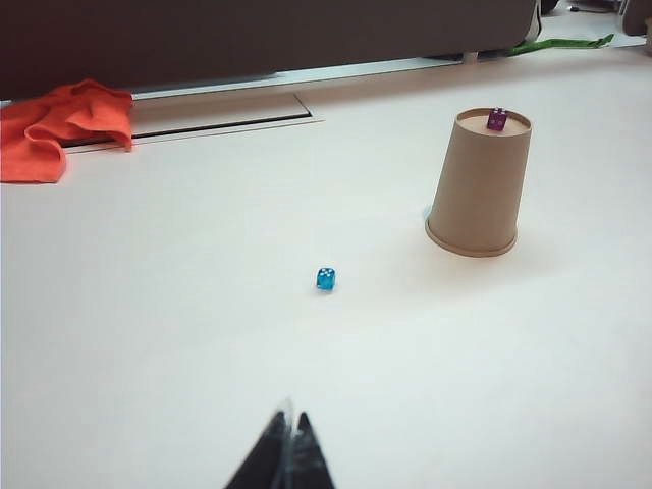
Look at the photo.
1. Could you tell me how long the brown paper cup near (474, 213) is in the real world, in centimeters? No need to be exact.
around 11 cm
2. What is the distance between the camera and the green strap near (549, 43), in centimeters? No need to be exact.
Somewhere near 86 cm.
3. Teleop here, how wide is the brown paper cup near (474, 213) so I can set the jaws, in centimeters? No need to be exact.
Roughly 6 cm.
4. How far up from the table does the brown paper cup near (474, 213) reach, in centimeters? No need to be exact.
Its top is 9 cm up.
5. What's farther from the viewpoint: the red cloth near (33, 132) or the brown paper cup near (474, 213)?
The red cloth sits farther back.
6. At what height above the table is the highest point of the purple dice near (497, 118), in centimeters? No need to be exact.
Its top is 10 cm up.
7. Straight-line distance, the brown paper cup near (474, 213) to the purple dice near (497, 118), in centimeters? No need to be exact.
My estimate is 7 cm.
